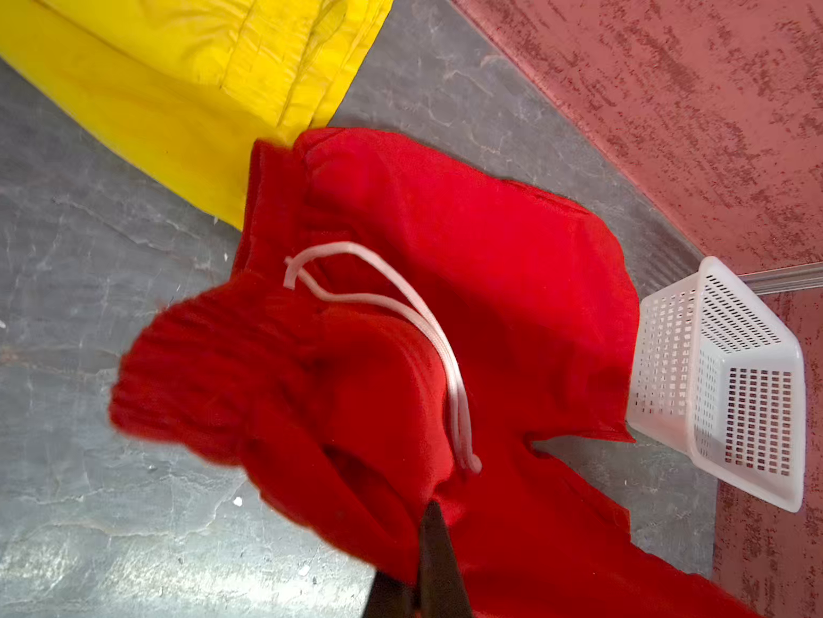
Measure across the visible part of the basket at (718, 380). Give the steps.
Physical size ≈ 27.0 cm
Edge pixels: (712, 474), (737, 277)
Apparent size = sqrt((737 - 712)^2 + (474 - 277)^2) = 199 px
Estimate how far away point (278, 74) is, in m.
0.301
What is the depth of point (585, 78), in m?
0.502
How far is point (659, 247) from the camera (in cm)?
62.8
